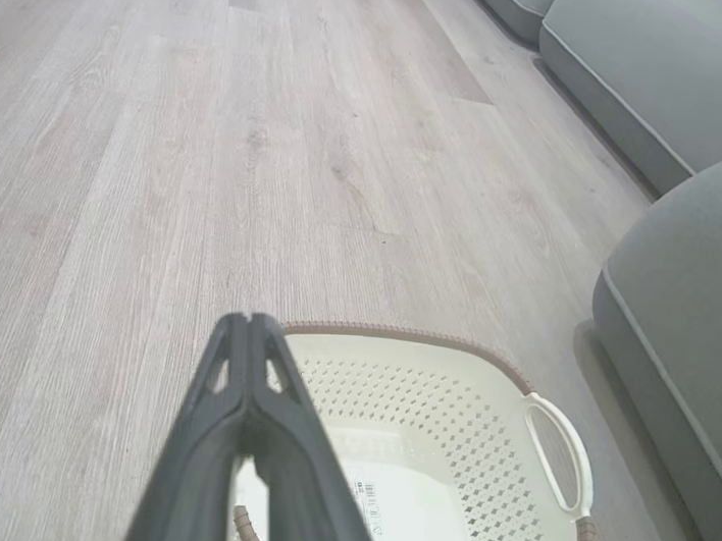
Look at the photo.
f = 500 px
Query: What's the camera's distance to the spot at pixel [199, 320]? In inches, please.
Result: About 25 inches.
Query: depth check: the spot at pixel [491, 222] beyond the spot at pixel [423, 307]? True or false?
Result: true
Query: Quick one: the spot at pixel [7, 492] or the spot at pixel [373, 271], which is farther out from the camera?
Result: The more distant is the spot at pixel [373, 271].
Query: whats closer to the camera the spot at pixel [646, 422] or the spot at pixel [681, 146]
Result: The spot at pixel [646, 422].
